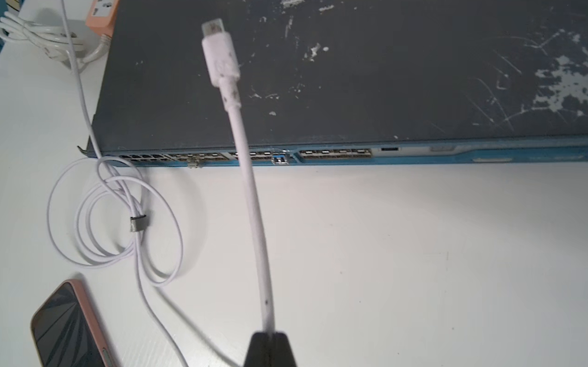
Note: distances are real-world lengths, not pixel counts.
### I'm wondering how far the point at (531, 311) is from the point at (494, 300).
21 millimeters

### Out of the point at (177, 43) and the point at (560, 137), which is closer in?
The point at (560, 137)

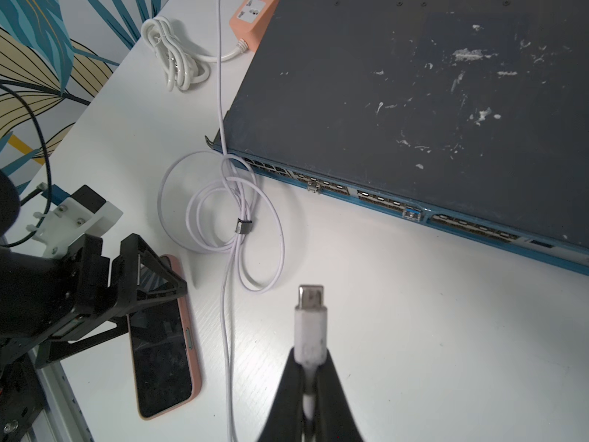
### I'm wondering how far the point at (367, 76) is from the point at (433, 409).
274 millimeters

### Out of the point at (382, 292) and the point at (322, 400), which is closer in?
The point at (322, 400)

